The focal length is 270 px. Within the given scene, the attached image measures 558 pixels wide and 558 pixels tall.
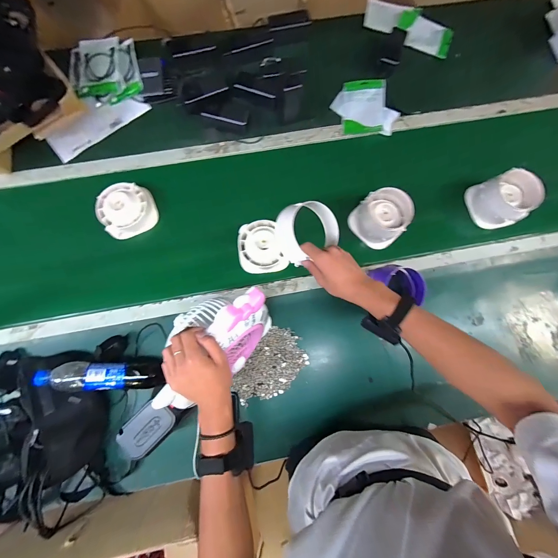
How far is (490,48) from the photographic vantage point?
1.092 m

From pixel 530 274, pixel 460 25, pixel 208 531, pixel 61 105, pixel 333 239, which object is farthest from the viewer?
pixel 460 25

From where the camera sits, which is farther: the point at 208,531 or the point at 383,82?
the point at 383,82

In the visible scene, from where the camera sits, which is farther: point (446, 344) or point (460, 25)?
point (460, 25)

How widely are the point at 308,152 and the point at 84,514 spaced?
1.251m

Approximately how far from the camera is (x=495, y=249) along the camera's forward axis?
0.757 m

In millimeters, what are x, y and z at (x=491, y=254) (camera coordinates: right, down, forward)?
(600, -69, 760)

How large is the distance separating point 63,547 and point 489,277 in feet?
3.788

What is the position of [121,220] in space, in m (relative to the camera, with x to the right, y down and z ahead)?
(-0.413, -0.153, 0.708)

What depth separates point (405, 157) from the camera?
84.5 cm

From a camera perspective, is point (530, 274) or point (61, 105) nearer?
point (61, 105)

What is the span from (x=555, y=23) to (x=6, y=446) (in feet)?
6.298

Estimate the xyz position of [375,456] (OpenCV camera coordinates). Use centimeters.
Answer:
(15.5, 28.5, 43.3)

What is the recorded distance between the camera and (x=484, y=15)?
42.59 inches

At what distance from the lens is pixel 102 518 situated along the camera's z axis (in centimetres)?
56.9

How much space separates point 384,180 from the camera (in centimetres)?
93.0

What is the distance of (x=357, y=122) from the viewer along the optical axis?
795 mm

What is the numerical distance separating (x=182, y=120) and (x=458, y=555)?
1.002m

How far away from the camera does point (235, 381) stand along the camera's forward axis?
26.26 inches

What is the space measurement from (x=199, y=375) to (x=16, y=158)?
82.1 centimetres

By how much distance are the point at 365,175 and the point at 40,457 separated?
1.156m

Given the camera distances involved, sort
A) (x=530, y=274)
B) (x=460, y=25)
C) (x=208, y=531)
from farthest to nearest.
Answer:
(x=460, y=25) > (x=530, y=274) > (x=208, y=531)

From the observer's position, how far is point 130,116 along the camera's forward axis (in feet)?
2.567
